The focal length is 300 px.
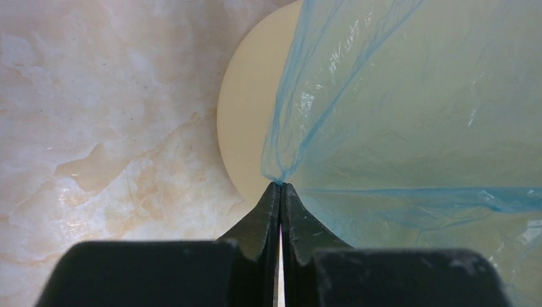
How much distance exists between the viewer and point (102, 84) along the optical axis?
19.5cm

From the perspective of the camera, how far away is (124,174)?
215mm

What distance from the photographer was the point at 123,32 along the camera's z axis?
0.645 feet

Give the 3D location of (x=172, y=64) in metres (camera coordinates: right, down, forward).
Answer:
(-0.072, -0.065, 0.220)

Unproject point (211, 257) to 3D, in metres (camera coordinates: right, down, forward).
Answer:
(-0.006, 0.011, 0.032)

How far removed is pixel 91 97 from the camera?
7.60 inches

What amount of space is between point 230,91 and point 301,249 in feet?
0.65

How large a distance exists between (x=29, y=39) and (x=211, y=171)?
0.15m

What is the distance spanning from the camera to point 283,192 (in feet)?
0.42

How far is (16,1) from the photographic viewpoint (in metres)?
0.16

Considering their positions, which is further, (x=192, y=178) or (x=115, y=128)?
(x=192, y=178)

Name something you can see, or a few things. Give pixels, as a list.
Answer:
- bin (249, 135)

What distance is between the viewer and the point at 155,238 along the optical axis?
0.24 meters

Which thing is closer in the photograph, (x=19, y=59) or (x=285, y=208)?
(x=285, y=208)

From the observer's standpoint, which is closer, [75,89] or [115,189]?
[75,89]

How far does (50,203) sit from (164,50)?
12.4 centimetres

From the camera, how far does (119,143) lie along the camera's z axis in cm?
20.9

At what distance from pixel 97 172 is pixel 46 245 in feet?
0.17
